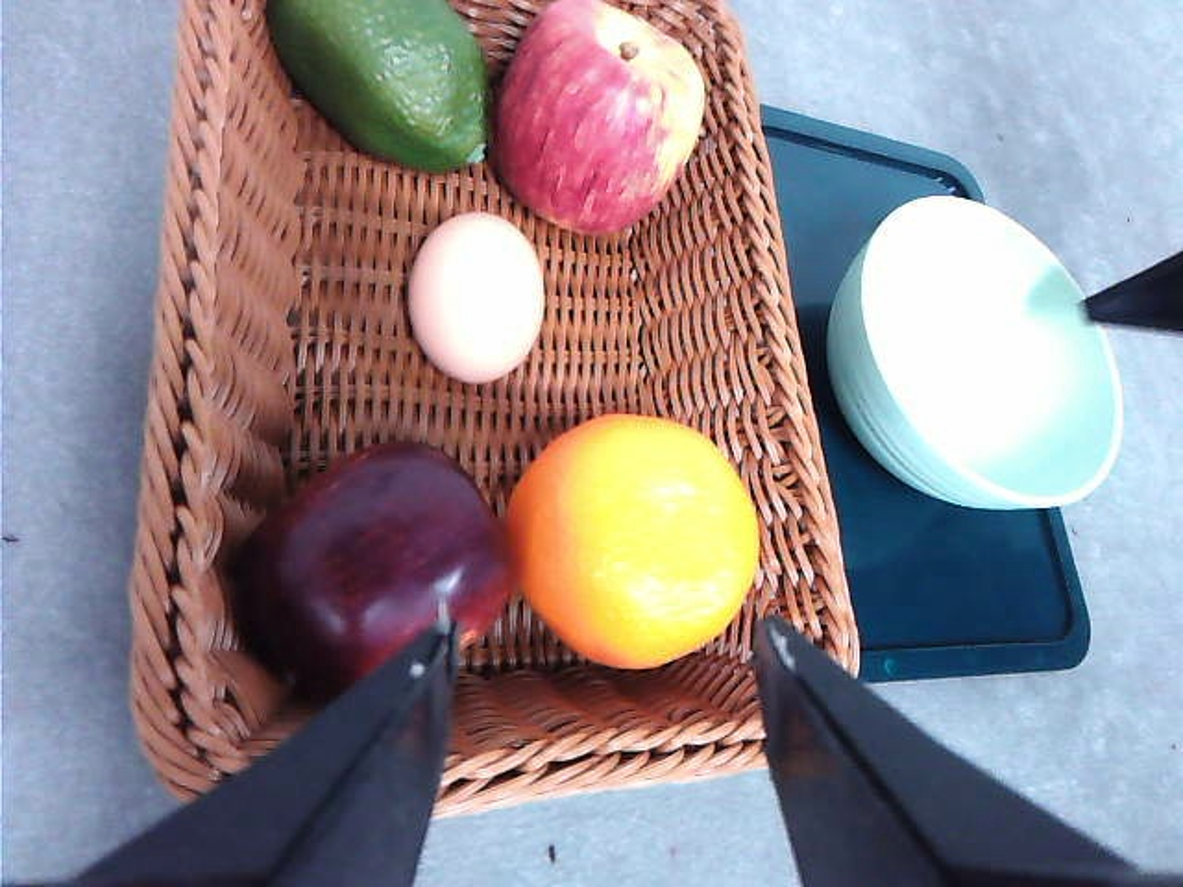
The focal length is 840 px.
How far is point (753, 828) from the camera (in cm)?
29.9
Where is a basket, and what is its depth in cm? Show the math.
Location: (289, 364)
Edges: (148, 406), (810, 406)
Size in pixels = 810 - 148 = 662 px
Real size ~ 19.9 cm
Distance = focal length * real size / size in pixels = 840 * 19.9 / 662 = 25.3 cm
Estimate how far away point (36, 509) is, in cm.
23.8
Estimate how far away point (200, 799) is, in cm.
8.0
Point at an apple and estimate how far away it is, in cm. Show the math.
Location: (601, 93)
Edges: (504, 74), (683, 163)
Size in pixels = sqrt((683 - 504)**2 + (163 - 74)**2) = 200 px
Real size ~ 6.8 cm
Distance = focal length * real size / size in pixels = 840 * 6.8 / 200 = 28.6 cm
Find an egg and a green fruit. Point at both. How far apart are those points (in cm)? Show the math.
Egg: at (474, 287), depth ~ 26.6 cm
Green fruit: at (392, 69), depth ~ 26.8 cm
Gap across the image ~ 7.4 cm
Depth gap = 26.8 - 26.6 = 0.2 cm
Distance = sqrt(gap across the image**2 + depth gap**2) = sqrt(7.4**2 + 0.2**2) = 7.4 cm
